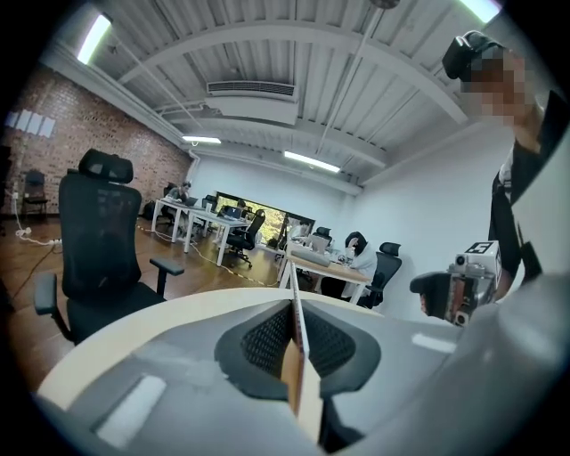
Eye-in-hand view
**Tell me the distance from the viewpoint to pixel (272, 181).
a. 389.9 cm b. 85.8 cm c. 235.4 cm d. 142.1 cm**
a. 389.9 cm

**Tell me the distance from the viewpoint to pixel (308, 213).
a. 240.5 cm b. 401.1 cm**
b. 401.1 cm

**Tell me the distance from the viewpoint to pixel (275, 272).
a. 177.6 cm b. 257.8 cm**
b. 257.8 cm

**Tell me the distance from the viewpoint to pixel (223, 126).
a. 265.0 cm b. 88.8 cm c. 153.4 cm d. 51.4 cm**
a. 265.0 cm

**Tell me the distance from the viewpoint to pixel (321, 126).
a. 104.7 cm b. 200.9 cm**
b. 200.9 cm

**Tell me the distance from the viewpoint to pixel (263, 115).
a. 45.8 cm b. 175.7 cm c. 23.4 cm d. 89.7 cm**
b. 175.7 cm

